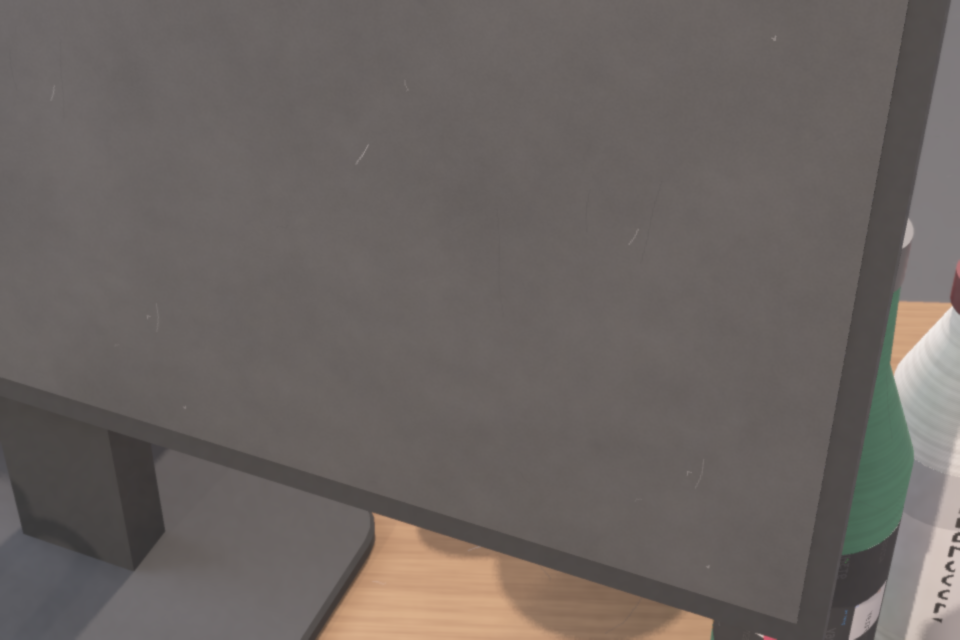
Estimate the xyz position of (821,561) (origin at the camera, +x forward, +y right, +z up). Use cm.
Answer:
(53.6, 10.7, -7.6)

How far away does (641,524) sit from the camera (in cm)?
55.8

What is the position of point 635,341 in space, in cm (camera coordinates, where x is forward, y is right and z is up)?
(51.2, 4.7, -0.6)

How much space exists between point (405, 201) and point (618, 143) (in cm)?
7.6

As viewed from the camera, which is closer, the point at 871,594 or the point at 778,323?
the point at 778,323

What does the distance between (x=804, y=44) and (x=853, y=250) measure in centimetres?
6.2

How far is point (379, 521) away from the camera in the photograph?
748mm

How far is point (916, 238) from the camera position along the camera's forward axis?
7.145ft

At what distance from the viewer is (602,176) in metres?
0.480

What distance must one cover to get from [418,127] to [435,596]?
0.278 meters

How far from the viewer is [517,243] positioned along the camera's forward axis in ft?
1.665

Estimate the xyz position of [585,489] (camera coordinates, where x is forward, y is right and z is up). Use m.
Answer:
(0.559, 0.034, -0.055)

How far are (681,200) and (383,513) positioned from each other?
0.628ft

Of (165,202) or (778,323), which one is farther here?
(165,202)

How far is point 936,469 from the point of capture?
2.039 ft

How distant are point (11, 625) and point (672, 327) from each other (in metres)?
0.331

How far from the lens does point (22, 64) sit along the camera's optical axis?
0.545 metres

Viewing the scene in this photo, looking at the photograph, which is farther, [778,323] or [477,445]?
[477,445]

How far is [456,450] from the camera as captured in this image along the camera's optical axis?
57.3cm

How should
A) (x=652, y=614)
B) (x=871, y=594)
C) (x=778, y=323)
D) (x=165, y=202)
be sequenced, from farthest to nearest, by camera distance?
(x=652, y=614) → (x=871, y=594) → (x=165, y=202) → (x=778, y=323)

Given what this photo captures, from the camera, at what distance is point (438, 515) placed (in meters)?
0.597

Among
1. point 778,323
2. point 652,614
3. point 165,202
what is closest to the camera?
point 778,323
